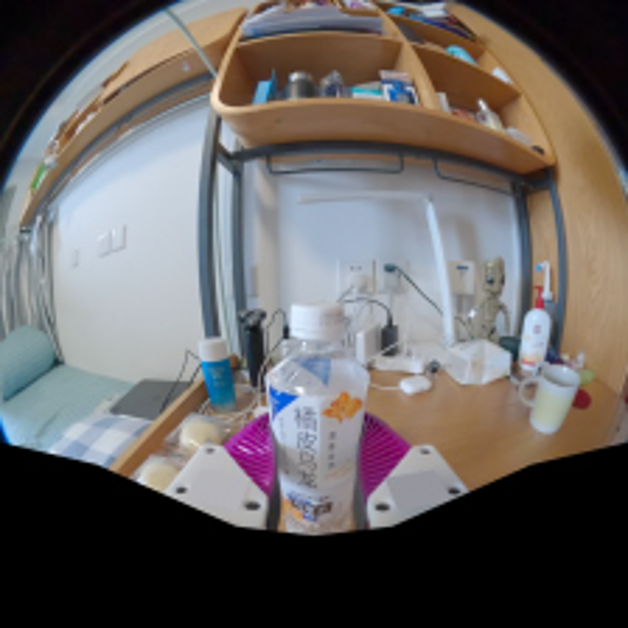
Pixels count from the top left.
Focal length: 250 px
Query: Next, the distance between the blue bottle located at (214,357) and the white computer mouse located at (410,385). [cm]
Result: I'd say 33.1 cm.
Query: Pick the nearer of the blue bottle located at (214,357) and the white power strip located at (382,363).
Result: The nearer one is the blue bottle.
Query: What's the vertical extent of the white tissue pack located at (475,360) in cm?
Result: It stands 7.1 cm high.
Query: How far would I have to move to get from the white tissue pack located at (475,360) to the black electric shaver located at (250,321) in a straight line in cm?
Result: About 42.5 cm, straight-line.
